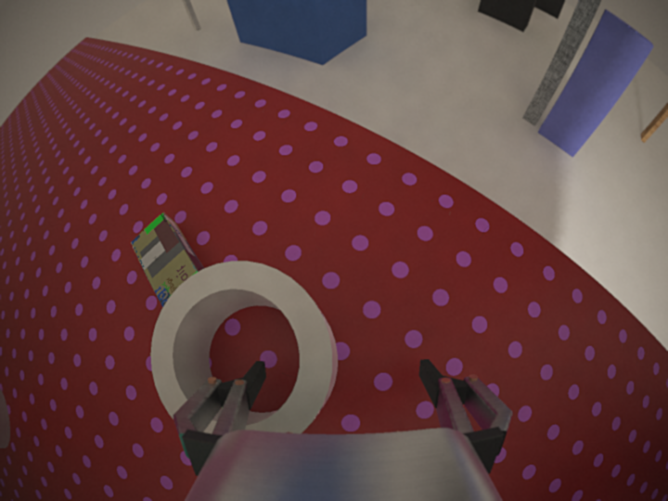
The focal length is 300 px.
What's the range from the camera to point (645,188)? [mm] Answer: 976 millimetres
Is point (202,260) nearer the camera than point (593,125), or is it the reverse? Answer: point (202,260)
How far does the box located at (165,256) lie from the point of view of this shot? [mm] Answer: 199 millimetres
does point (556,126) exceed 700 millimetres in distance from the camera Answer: yes
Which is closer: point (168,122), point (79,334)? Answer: point (79,334)
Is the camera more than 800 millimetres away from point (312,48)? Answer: yes
